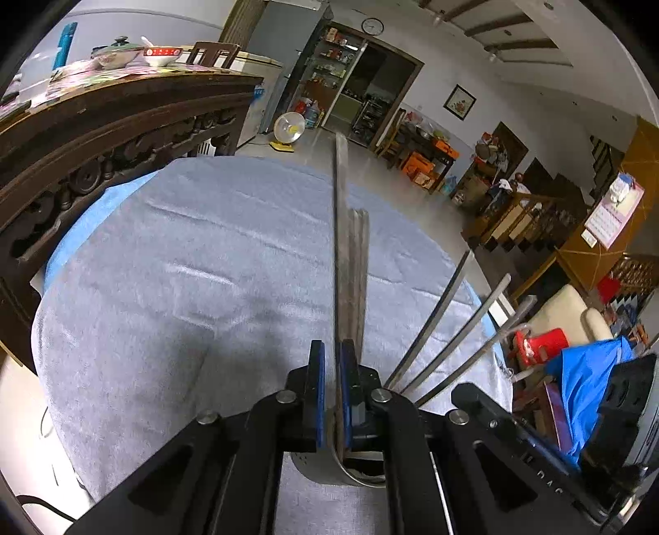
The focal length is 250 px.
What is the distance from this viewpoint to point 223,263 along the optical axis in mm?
316

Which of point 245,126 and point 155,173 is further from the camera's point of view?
point 245,126

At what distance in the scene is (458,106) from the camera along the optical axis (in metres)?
3.22

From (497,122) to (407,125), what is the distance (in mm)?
1893

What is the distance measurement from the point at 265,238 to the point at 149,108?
0.34m

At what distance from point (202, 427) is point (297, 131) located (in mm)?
2718

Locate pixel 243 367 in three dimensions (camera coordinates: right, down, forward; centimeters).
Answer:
(-8.9, 8.8, 24.0)

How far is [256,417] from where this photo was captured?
0.212ft

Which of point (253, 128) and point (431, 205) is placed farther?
point (431, 205)

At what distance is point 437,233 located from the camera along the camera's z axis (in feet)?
8.60

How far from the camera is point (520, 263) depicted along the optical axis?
8.008 feet

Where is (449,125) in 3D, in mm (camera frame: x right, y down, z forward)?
(2107, -2769, 3462)

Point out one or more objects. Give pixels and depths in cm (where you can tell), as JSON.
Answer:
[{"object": "grey cloth", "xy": [206, 288], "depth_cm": 27.9}, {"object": "metal cup", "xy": [325, 473]}, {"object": "tall flat handle", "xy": [341, 247]}]

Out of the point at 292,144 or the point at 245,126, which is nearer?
the point at 245,126

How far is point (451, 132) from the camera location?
3.53 metres

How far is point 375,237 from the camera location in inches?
21.36

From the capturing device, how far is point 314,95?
3.33 metres

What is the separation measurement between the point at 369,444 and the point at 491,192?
138.37 inches
